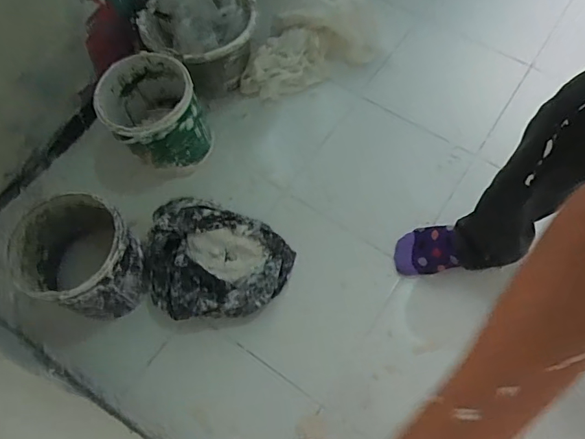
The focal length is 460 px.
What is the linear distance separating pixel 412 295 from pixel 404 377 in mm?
149

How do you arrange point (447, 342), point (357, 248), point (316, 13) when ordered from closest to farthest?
point (447, 342) → point (357, 248) → point (316, 13)

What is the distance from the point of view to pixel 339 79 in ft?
3.492

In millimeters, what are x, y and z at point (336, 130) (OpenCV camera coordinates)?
(102, -205, 1056)

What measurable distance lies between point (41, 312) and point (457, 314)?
801 millimetres

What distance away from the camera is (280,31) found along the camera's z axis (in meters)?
1.061

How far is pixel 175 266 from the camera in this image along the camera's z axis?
856mm

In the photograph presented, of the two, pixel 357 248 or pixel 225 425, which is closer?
pixel 225 425

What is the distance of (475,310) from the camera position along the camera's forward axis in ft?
2.641

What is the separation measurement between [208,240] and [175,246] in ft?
0.221

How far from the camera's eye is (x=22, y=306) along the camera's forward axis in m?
0.936

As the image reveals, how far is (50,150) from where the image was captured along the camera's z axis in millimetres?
1142

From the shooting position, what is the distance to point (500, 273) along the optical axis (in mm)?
835

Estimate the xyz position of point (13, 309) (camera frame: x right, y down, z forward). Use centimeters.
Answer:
(-54.2, 17.5, 93.2)

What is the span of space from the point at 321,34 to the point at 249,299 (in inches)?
24.59

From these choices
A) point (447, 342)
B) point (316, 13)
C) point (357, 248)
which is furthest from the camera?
point (316, 13)

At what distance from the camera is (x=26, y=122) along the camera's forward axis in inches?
42.61

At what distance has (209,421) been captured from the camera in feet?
2.616

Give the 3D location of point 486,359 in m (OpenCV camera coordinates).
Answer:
(0.120, 0.086, 0.281)

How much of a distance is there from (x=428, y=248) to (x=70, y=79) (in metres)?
0.862

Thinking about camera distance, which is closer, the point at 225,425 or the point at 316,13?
the point at 225,425

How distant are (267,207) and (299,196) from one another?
0.268ft
